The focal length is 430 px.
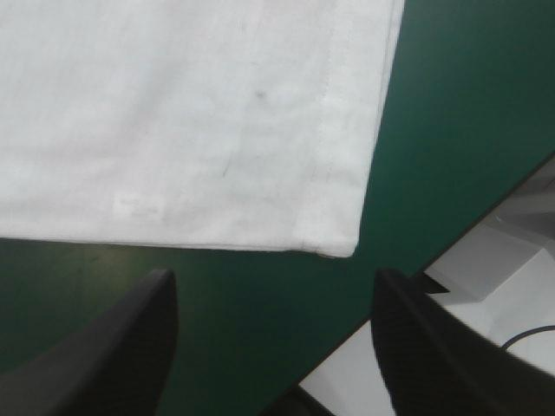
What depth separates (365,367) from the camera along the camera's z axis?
303 millimetres

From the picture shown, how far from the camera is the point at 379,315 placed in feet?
0.370

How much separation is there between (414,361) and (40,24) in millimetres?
168

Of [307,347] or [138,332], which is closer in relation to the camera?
[138,332]

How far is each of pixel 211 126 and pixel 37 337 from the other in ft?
0.395

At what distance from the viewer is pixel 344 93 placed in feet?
0.583

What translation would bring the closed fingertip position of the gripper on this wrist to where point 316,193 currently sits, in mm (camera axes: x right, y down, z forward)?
(17, -29, 63)

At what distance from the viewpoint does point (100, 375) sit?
71 mm

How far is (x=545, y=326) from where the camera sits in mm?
389

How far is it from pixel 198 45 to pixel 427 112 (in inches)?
3.94

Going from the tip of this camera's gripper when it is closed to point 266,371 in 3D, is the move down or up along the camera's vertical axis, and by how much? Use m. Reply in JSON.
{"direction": "down", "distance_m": 0.055}

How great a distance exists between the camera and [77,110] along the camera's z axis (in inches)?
6.66

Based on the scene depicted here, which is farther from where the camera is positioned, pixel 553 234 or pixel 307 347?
pixel 553 234

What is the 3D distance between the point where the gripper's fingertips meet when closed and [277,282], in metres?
0.075

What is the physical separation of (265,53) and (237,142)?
3.8cm

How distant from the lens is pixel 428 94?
0.604 ft

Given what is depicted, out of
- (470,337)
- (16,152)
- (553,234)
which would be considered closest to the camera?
(470,337)

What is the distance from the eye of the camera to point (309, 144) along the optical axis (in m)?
0.180

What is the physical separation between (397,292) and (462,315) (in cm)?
32.5

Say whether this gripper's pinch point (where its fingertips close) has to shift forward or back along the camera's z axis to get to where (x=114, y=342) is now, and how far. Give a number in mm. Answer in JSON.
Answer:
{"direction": "back", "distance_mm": 40}

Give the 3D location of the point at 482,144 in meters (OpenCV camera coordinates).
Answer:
(0.092, -0.019, 0.191)

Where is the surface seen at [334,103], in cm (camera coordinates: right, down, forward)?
(2.5, -3.5, 17.8)

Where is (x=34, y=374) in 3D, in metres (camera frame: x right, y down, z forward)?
(-0.038, 0.030, 0.069)

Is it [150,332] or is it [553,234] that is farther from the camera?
[553,234]

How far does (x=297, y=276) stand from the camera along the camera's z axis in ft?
0.637

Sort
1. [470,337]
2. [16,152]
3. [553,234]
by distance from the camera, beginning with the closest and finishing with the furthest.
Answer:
[470,337] → [16,152] → [553,234]

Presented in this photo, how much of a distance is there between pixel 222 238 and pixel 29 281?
0.273 ft
